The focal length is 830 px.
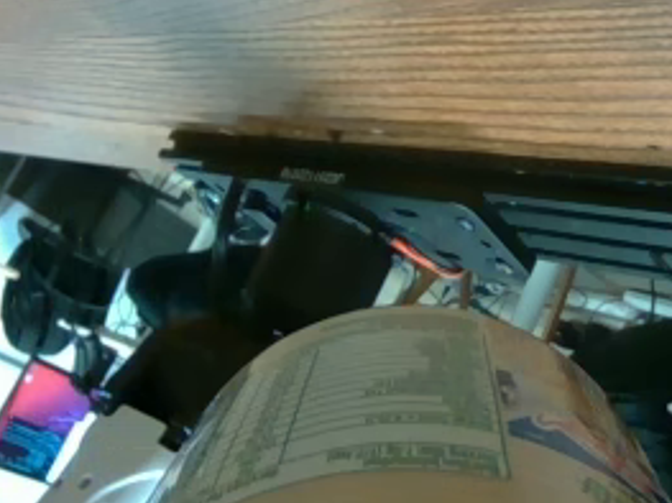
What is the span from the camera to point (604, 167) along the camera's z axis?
0.311m

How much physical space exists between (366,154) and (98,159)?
363mm

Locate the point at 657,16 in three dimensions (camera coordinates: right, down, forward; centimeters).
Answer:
(9.1, -6.6, 22.7)

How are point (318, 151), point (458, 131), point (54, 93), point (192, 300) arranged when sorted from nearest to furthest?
point (458, 131) < point (192, 300) < point (318, 151) < point (54, 93)

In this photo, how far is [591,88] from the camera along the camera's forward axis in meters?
0.273

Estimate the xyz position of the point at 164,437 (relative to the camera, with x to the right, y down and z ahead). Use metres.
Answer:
(-0.071, 0.080, 0.360)

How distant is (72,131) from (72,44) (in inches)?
7.24

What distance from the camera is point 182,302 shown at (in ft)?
1.282

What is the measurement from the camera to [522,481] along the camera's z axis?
7.4cm

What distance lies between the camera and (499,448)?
0.257ft

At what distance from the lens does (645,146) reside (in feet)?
0.938

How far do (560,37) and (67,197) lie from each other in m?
4.065

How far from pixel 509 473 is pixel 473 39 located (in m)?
0.230

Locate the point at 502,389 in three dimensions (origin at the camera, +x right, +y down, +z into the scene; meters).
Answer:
(0.019, 0.015, 0.090)

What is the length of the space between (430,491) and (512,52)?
0.230 metres

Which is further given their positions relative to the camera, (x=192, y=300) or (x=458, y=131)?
(x=192, y=300)

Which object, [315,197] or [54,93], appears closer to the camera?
[315,197]

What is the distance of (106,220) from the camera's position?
4.105 m

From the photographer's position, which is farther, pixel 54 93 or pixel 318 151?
pixel 54 93

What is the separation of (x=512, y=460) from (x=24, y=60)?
1.773 ft

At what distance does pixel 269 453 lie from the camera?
0.273 ft

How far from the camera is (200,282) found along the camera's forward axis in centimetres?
40.4

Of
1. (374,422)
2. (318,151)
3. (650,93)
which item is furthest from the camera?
(318,151)
